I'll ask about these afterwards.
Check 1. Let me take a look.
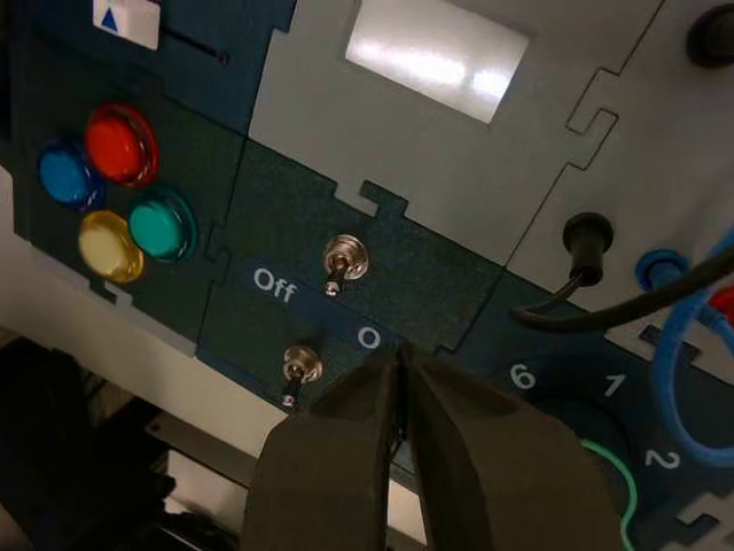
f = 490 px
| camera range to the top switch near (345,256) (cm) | 17 |
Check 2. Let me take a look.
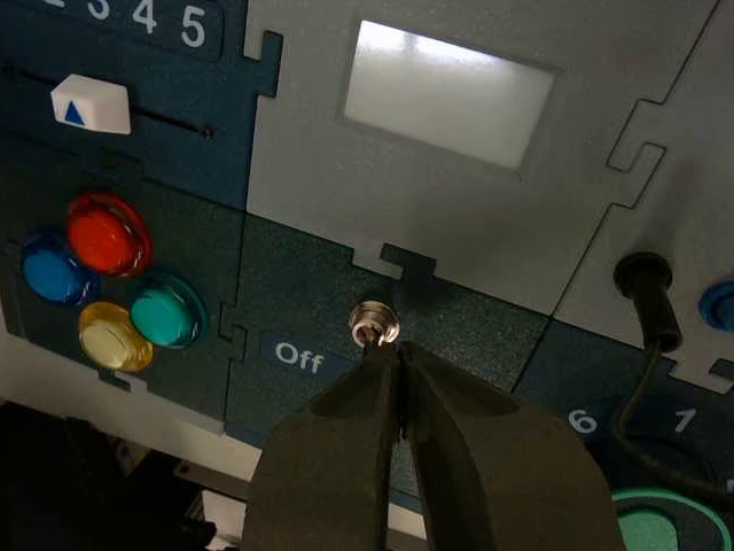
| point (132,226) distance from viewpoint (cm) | 17 |
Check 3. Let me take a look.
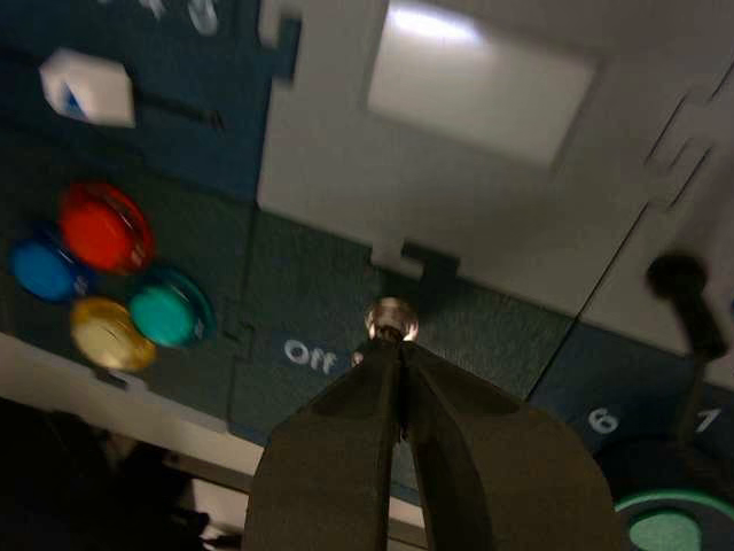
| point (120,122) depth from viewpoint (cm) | 13 |
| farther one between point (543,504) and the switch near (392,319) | switch near (392,319) |
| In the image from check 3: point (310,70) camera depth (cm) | 12 |
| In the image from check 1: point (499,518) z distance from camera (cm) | 7 |
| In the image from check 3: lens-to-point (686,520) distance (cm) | 14 |
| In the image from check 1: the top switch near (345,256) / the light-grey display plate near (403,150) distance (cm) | 4 |
